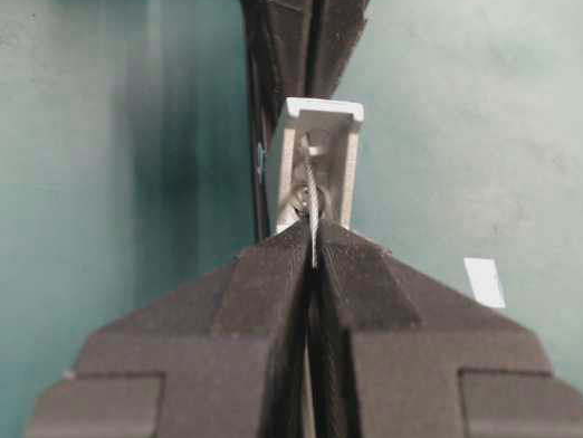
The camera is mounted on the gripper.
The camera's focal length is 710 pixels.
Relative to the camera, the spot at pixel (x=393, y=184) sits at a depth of 24.3 cm.
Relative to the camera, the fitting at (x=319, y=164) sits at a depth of 18.4 cm.
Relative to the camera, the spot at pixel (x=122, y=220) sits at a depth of 20.9 cm.
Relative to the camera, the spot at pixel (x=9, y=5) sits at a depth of 24.6 cm.
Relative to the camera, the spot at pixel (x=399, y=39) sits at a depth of 28.6 cm.
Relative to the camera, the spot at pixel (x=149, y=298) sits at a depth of 19.7 cm.
